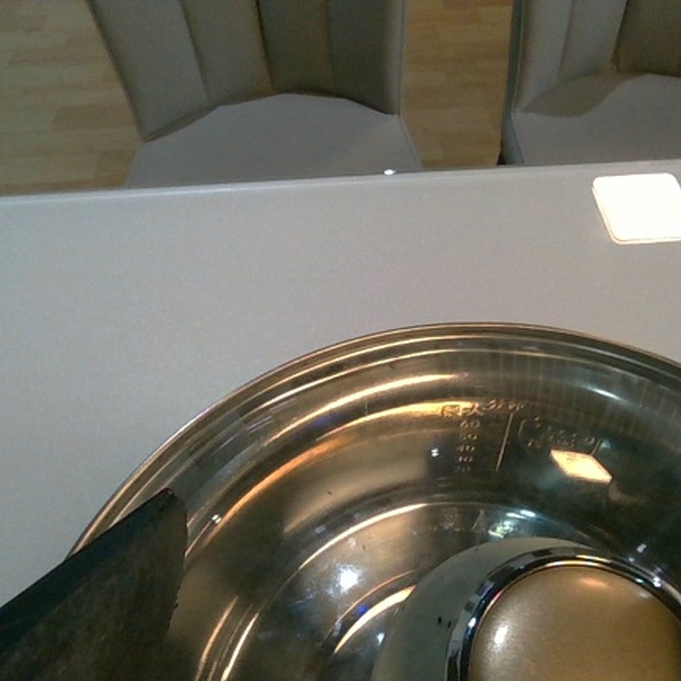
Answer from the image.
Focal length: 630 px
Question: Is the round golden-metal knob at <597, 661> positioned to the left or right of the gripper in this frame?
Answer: From what I can see, right.

